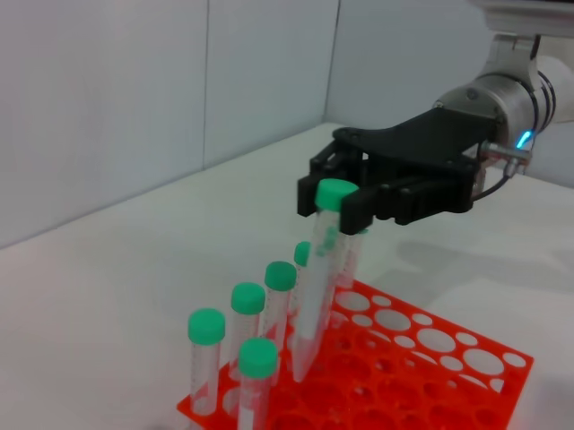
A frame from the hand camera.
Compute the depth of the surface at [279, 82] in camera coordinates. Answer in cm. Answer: 89.4 cm.
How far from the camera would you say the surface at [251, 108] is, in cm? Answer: 84.8 cm.
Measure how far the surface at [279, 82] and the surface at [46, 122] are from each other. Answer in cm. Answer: 43.3 cm.
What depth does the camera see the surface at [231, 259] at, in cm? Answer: 58.8 cm.
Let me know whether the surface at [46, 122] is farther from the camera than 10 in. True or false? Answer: True.
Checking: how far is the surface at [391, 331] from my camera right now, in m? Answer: 0.428 m.
